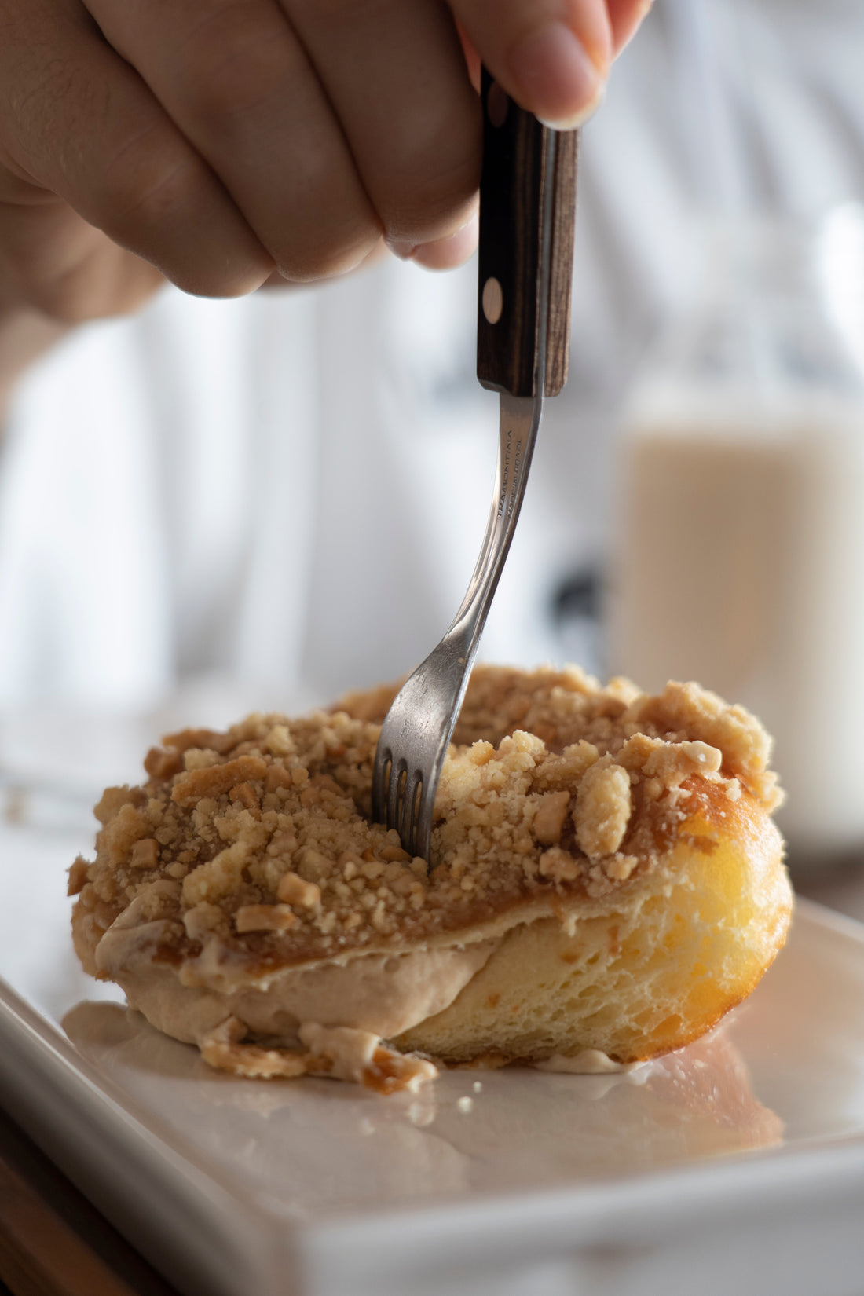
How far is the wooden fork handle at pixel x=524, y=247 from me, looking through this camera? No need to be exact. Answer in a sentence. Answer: The camera's distance to the wooden fork handle at pixel x=524, y=247 comes out to 25 cm.
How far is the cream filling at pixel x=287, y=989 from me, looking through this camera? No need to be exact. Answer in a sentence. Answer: The camera's distance to the cream filling at pixel x=287, y=989 comes out to 26 cm.
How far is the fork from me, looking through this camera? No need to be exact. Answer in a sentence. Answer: The camera's distance to the fork comes out to 26 cm.
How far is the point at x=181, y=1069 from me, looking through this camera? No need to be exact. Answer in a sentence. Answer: The camera's distance to the point at x=181, y=1069 comes out to 25 cm.
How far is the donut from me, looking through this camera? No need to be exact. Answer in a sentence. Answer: The camera's distance to the donut comes out to 26 cm.
